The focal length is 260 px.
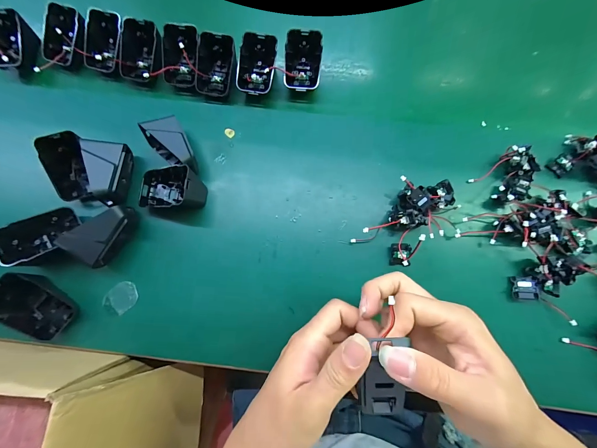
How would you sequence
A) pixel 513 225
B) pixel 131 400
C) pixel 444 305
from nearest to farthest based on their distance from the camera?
pixel 444 305 → pixel 131 400 → pixel 513 225

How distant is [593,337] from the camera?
0.27m

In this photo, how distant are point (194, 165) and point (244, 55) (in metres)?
0.15

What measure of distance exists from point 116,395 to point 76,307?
0.10m

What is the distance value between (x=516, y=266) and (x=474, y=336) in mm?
173

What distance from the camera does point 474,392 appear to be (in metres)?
0.14

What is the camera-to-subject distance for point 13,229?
261mm

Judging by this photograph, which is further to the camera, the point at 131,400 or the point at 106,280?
the point at 106,280

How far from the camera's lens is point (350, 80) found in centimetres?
34.9

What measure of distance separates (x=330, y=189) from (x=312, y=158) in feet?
0.14

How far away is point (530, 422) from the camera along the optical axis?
15.4 centimetres

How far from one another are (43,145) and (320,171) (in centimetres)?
29.4

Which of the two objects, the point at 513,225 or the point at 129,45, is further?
the point at 129,45

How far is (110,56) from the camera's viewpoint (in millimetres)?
337

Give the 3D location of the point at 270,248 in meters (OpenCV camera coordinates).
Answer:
(-0.031, 0.027, 0.290)

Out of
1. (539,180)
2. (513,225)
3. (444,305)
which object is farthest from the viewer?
(539,180)

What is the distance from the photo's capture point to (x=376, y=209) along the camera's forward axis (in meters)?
0.30

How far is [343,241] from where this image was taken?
0.966 ft

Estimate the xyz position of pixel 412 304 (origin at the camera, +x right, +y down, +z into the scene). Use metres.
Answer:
(0.079, 0.056, 0.182)

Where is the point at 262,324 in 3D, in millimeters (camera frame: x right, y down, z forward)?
(-42, 115, 301)

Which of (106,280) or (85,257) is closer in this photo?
(85,257)

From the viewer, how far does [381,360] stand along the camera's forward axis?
16.0 cm

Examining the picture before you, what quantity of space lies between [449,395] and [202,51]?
40.6cm
